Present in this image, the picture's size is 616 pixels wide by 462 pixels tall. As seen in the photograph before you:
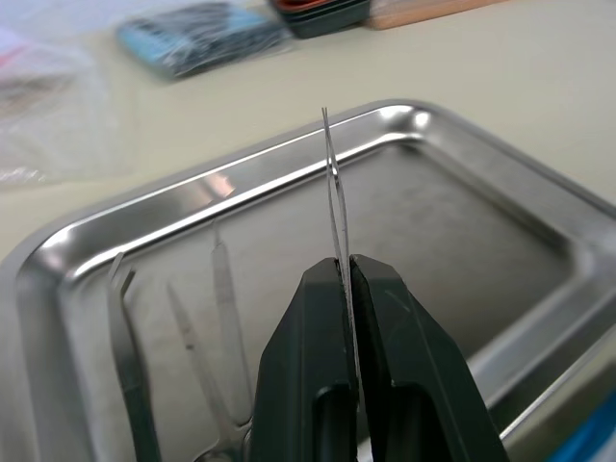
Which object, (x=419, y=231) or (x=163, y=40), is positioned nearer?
(x=419, y=231)

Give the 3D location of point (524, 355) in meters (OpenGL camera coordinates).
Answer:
(0.099, -0.057, -0.172)

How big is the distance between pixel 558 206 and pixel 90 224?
0.902 feet

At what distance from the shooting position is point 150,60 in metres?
0.378

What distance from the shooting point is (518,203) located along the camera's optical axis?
0.238 m

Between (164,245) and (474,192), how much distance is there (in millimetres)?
204

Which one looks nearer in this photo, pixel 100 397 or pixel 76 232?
pixel 100 397

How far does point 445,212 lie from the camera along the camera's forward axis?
246mm

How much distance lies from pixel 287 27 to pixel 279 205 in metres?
0.270

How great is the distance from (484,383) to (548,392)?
2.6cm

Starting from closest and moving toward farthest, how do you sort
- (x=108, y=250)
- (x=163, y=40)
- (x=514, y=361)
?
1. (x=514, y=361)
2. (x=108, y=250)
3. (x=163, y=40)

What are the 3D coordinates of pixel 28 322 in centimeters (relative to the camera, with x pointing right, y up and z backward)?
(-13.1, -4.3, -17.5)

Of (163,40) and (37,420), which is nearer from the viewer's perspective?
(37,420)

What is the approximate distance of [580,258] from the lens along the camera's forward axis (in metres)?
0.206

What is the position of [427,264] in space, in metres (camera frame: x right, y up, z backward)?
(0.068, -0.019, -0.215)

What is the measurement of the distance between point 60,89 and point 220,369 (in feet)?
1.202

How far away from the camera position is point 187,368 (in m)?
0.176

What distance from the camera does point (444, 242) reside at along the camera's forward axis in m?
0.227

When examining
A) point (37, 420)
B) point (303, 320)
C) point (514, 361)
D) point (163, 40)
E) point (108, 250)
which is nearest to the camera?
point (303, 320)

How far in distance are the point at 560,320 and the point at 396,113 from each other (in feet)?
0.579

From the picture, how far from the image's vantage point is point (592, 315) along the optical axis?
0.180 metres

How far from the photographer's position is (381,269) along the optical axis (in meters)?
0.082

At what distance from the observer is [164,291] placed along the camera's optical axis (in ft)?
0.688
